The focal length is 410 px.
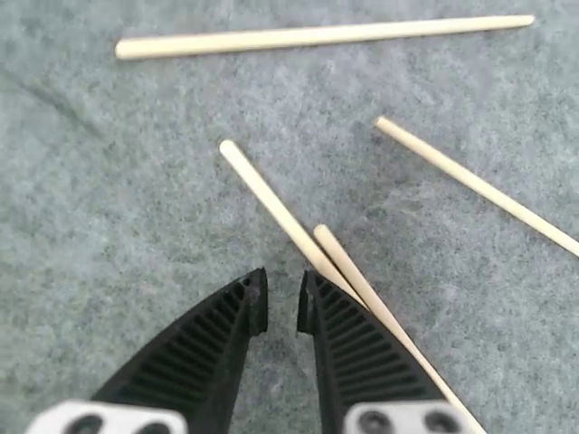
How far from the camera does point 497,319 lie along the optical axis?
18.0 centimetres

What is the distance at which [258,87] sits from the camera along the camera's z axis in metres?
0.158

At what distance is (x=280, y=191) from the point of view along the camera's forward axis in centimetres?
15.6

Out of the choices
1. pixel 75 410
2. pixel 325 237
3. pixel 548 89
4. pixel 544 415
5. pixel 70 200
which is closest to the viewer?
pixel 75 410

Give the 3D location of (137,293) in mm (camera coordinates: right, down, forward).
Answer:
(-52, 25, 134)

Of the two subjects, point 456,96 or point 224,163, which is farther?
point 456,96

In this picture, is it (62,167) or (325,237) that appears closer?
(62,167)

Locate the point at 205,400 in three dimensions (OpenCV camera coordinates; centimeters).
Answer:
(-1.8, 3.6, 8.1)

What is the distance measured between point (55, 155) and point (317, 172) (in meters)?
0.091

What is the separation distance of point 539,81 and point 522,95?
16 mm

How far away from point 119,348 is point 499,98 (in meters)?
0.195

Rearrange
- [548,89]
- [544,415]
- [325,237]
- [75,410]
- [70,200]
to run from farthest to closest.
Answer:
[548,89]
[544,415]
[325,237]
[70,200]
[75,410]

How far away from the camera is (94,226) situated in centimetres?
13.2

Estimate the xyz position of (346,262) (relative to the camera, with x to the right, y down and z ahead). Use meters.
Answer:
(0.018, 0.017, 0.156)

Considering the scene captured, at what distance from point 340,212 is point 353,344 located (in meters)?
0.073

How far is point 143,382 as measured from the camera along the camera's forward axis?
8.2 cm

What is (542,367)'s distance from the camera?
18.5 centimetres

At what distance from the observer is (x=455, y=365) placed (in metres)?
0.170

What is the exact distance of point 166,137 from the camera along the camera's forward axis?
14.4 cm

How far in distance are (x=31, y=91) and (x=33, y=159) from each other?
0.88 inches

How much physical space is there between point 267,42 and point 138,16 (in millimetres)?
46

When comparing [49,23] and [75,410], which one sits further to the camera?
[49,23]

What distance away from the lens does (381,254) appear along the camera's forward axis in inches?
6.51
